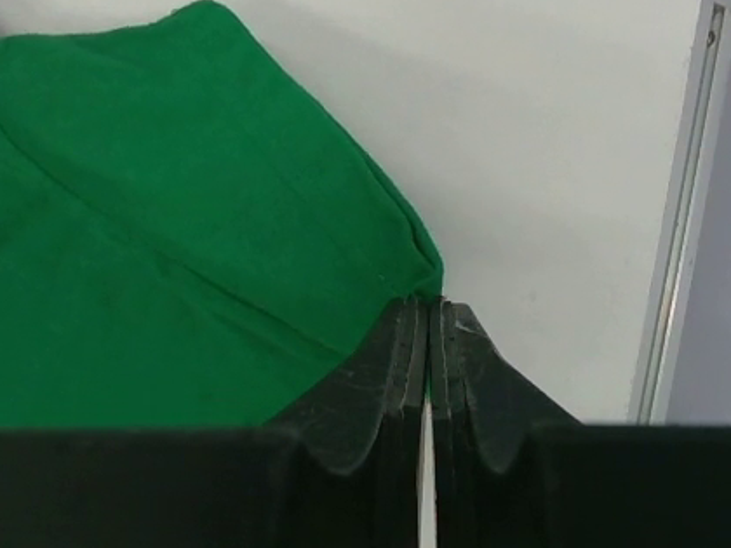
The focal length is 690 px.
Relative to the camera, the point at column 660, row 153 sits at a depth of 34 cm.
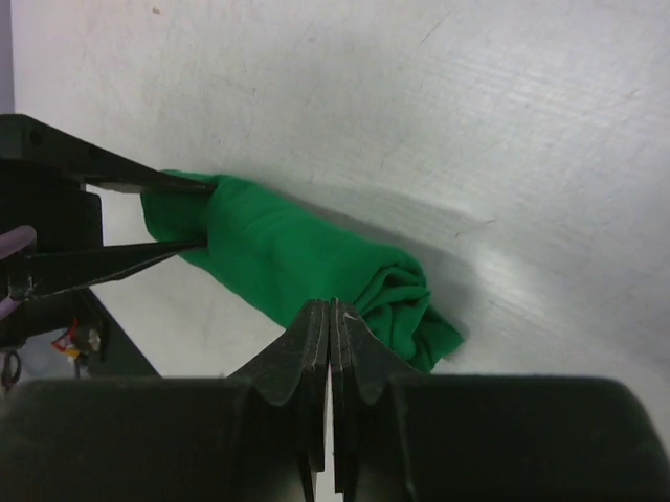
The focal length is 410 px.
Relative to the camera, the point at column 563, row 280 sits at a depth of 18 cm.
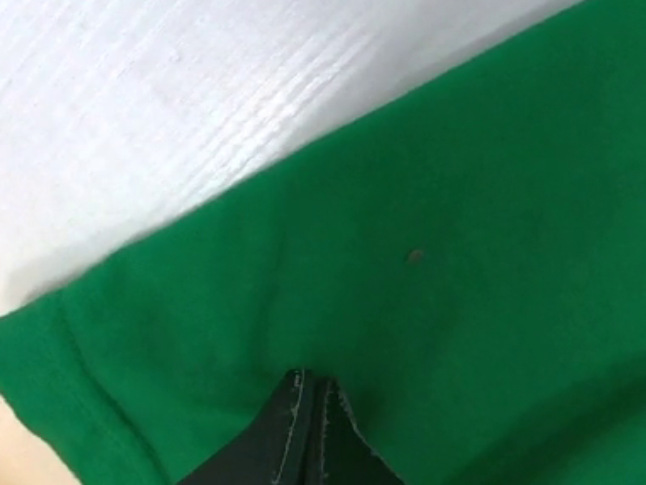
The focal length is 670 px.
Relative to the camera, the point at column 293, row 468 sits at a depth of 9 cm.
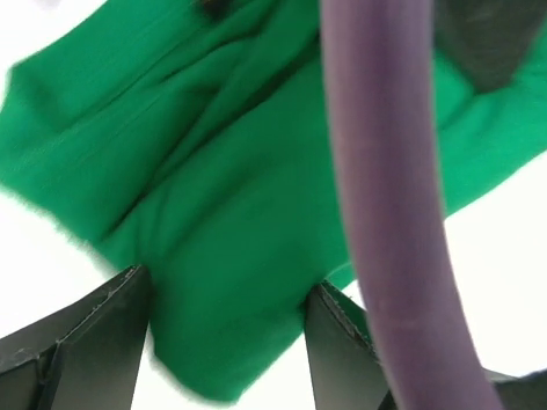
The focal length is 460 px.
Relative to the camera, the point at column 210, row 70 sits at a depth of 14 cm.
